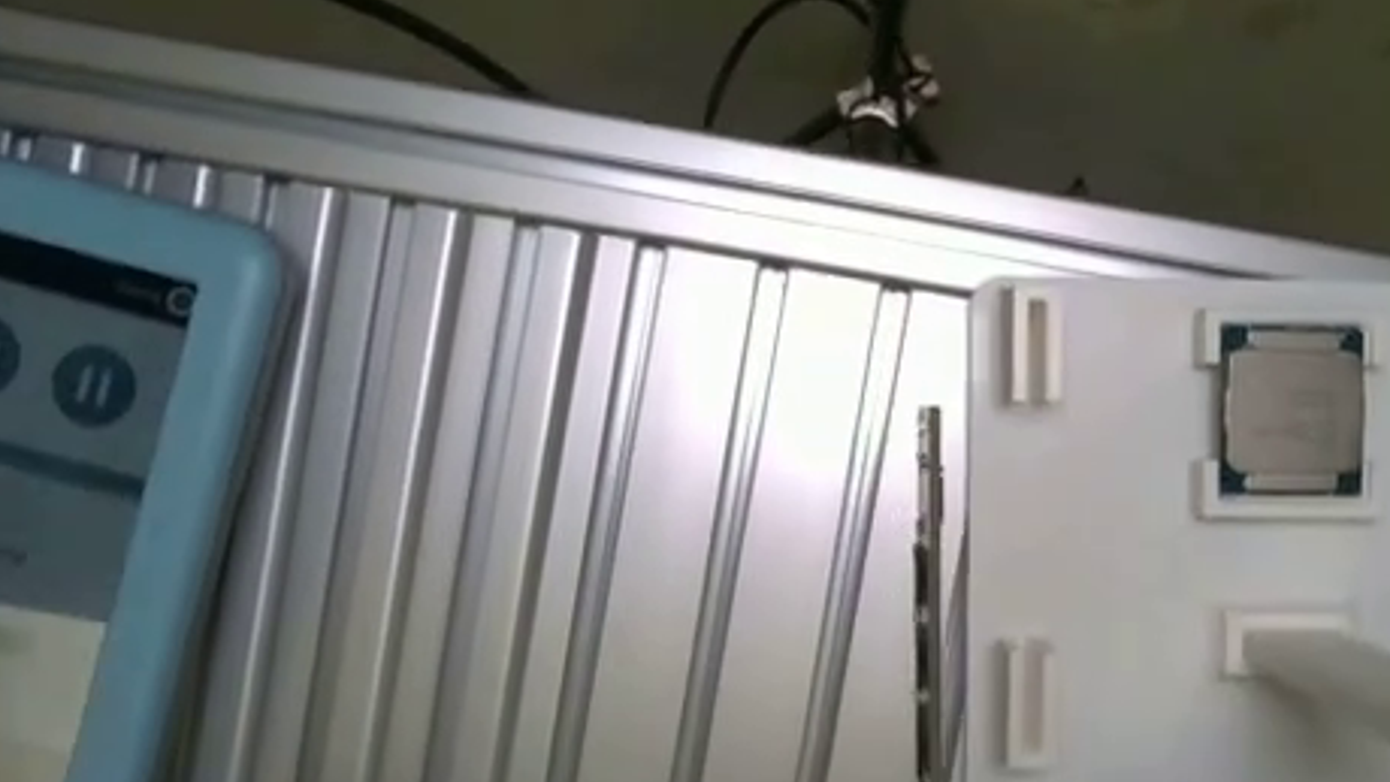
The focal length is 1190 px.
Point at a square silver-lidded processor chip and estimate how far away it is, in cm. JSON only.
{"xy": [1294, 381], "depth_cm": 36.5}
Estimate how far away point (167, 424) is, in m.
0.340
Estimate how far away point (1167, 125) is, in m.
1.245
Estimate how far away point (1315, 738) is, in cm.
37.6
